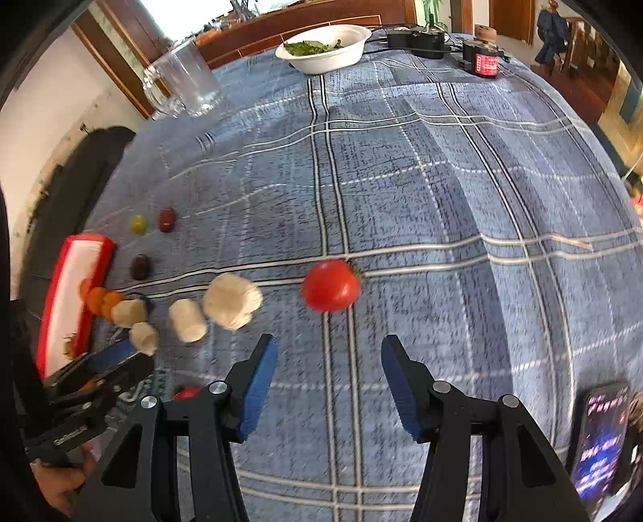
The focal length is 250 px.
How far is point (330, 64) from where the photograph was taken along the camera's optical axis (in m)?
0.257

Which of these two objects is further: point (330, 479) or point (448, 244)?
point (448, 244)

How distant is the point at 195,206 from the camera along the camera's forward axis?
229 millimetres

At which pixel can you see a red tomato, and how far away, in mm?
(332, 286), 138 mm

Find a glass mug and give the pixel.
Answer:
(183, 82)

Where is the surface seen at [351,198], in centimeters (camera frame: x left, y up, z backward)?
(-1.8, 6.0, -18.3)

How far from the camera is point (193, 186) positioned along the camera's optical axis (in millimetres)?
240

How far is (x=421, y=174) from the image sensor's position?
0.174m

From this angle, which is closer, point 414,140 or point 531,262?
point 531,262

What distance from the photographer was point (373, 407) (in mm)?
129

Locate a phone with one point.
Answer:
(600,441)

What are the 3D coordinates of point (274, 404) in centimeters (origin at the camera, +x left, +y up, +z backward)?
(3.5, -8.4, -14.3)

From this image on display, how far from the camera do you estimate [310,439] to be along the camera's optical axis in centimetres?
12.9

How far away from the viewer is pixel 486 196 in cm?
15.5

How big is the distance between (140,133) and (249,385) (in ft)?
2.210

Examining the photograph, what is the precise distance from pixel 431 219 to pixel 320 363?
124mm

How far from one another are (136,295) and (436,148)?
33.3 cm

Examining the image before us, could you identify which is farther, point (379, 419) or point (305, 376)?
point (305, 376)

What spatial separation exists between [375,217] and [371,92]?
0.621 feet

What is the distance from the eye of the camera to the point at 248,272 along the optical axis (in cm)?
18.4
